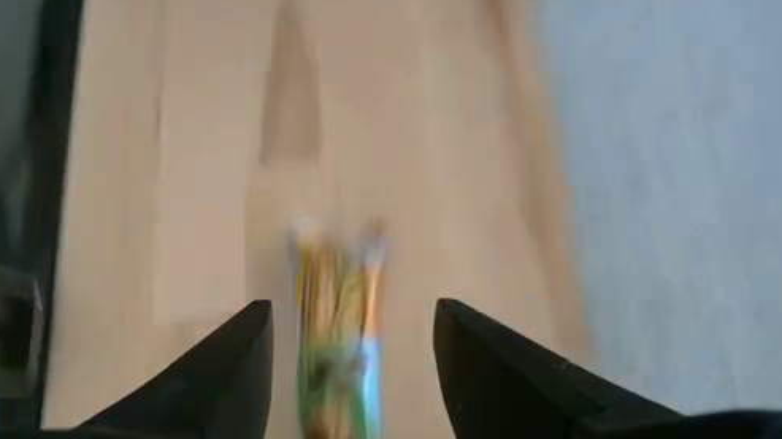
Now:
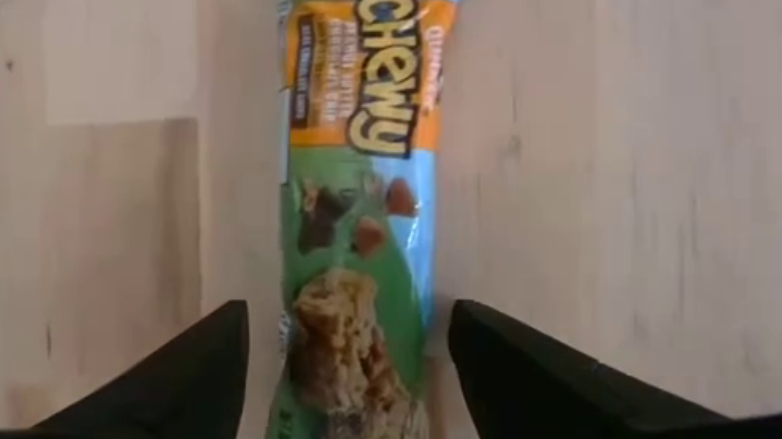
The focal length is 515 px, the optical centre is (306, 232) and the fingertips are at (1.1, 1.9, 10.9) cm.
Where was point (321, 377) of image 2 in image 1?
out of view
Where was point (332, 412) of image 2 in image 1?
out of view
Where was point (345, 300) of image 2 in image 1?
[333, 418]
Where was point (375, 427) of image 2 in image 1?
out of view
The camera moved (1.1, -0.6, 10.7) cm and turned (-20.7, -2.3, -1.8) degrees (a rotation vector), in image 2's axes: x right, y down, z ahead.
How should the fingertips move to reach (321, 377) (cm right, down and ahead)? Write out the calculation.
In image 1: out of view, so can't triangulate
Depth ~ 9.7 cm
Right of the camera = (x - centre x) * depth / focal length = (321 - 306) * 9.7 / 515 = 0.3 cm
Down from the camera = (y - centre y) * depth / focal length = (377 - 232) * 9.7 / 515 = 2.7 cm
From the fingertips = (right, down, depth) - fingertips = (0.3, 2.7, 9.7) - (1.1, 1.9, 10.9) = (-0.8, 0.8, -1.2) cm
Between the fingers? yes
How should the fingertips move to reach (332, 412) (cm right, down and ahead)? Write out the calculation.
In image 1: out of view, so can't triangulate
Depth ~ 9.7 cm
Right of the camera = (x - centre x) * depth / focal length = (332 - 306) * 9.7 / 515 = 0.5 cm
Down from the camera = (y - centre y) * depth / focal length = (412 - 232) * 9.7 / 515 = 3.4 cm
From the fingertips = (right, down, depth) - fingertips = (0.5, 3.4, 9.7) - (1.1, 1.9, 10.9) = (-0.6, 1.5, -1.2) cm
Between the fingers? maybe
